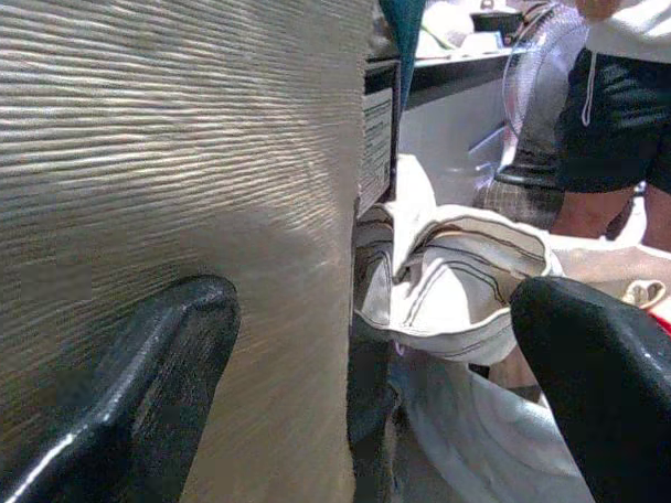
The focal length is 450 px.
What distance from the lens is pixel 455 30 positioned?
1311 millimetres

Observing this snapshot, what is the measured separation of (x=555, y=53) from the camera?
3.895 ft

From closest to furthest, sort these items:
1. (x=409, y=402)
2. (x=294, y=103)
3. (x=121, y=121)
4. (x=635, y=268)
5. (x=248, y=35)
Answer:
(x=121, y=121) < (x=248, y=35) < (x=294, y=103) < (x=409, y=402) < (x=635, y=268)

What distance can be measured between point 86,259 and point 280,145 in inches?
2.27

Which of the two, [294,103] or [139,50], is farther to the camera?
[294,103]

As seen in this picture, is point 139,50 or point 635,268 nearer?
point 139,50

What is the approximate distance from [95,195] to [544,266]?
30.4 centimetres

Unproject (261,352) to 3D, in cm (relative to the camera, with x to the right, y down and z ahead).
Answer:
(-2.1, 2.9, 13.0)

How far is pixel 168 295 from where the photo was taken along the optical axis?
8.2cm

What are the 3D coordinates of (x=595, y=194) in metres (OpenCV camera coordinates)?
(0.584, -0.127, 0.994)

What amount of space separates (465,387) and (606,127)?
803 millimetres

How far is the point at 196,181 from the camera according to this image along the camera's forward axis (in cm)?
9.3

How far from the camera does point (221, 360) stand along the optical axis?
9.3 centimetres

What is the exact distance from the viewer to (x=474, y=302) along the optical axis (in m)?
0.371

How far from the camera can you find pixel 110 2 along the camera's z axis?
0.245 ft

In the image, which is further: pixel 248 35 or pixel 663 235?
pixel 663 235

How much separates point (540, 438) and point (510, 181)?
106.7 cm

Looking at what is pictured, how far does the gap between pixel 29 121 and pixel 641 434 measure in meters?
0.099

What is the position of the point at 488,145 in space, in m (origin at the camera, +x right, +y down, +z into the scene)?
(0.442, -0.307, 1.285)

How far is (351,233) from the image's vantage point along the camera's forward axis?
0.179 m

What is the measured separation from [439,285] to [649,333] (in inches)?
12.92

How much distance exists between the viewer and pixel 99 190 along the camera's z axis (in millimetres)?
77

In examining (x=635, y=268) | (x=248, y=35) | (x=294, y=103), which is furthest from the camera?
(x=635, y=268)
